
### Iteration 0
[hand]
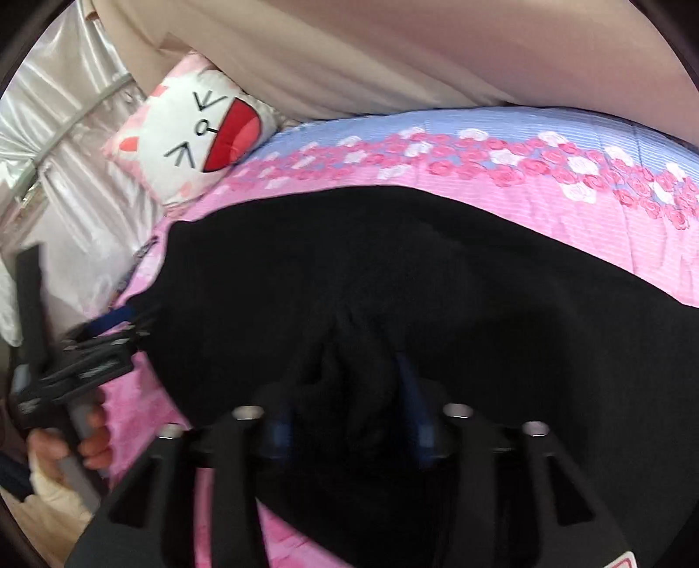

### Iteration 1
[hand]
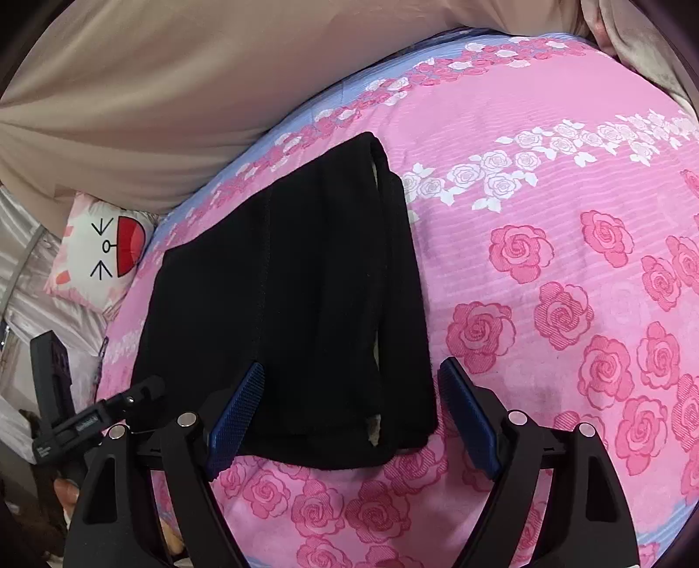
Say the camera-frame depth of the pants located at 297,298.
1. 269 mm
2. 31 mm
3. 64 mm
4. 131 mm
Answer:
4
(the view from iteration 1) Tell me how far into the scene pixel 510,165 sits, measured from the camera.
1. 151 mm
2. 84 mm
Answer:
1
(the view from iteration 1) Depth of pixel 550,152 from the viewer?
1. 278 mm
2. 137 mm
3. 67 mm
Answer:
2
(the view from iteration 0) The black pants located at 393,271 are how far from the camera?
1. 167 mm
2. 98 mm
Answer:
1
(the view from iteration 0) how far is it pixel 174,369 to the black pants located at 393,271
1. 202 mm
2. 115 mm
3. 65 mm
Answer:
1
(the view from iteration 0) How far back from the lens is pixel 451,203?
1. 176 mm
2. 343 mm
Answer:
1
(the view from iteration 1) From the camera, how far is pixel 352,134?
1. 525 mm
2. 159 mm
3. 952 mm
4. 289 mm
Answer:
4
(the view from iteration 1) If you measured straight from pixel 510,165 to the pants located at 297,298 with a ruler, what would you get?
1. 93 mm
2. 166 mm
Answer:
2
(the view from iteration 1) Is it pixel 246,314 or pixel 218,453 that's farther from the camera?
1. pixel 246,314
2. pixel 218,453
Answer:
1
